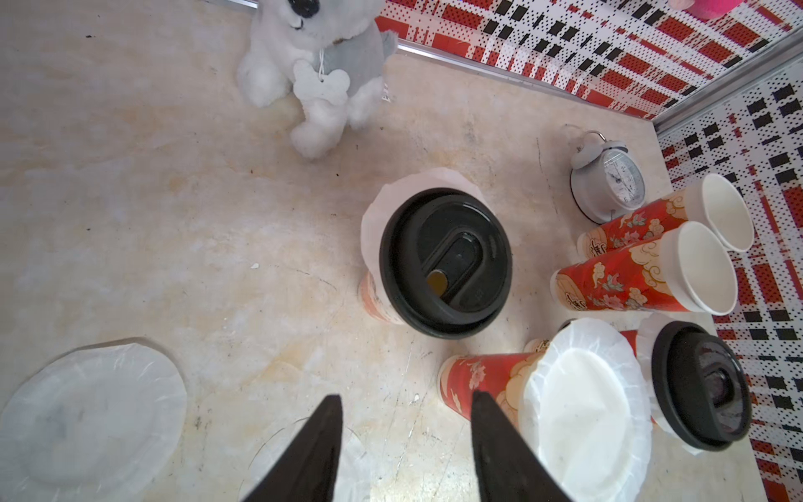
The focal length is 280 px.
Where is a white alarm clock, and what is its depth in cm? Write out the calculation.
Position in the image: (609, 190)
Edge pixels: (571, 188), (634, 160)
Size in pixels = √((634 − 571)² + (188 − 160)²) = 69 px
Actual size ≈ 11.4 cm
Distance = focal length × actual size ÷ size in pixels = 280 × 11.4 ÷ 69 = 46.3 cm
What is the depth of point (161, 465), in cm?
23.4
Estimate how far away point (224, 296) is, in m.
0.281
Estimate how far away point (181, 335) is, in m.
0.262
